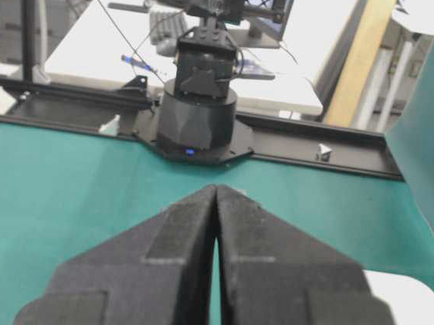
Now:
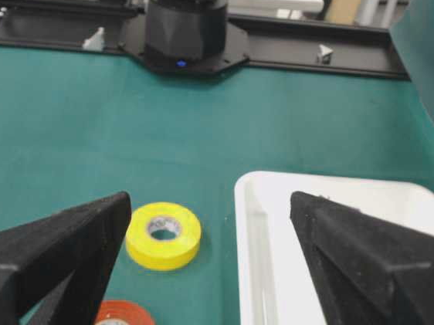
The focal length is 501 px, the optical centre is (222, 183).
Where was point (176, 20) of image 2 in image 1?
[188, 113]
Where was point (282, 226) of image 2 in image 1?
hidden
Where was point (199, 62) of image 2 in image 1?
[207, 152]
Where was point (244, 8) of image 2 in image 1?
[249, 107]
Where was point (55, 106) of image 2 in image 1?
[68, 183]
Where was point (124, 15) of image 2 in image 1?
[139, 105]
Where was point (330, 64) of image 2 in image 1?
[329, 162]
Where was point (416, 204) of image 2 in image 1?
[412, 296]
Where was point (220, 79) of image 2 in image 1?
[225, 169]
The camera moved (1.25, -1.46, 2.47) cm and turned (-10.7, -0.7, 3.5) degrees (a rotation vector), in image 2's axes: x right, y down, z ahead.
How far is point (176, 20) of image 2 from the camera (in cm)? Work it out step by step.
In image 1: (188, 113)
Lens distortion: small
Corrected for the turn = (188, 113) rotated by (10.7, 0.7, -3.5) degrees = (185, 16)
Parallax in x = 185 - 176 = 9 px, too small to triangulate
Estimated depth ~ 69.4 cm
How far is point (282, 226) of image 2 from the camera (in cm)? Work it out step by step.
In image 1: hidden, so can't triangulate
Estimated depth ~ 52.1 cm
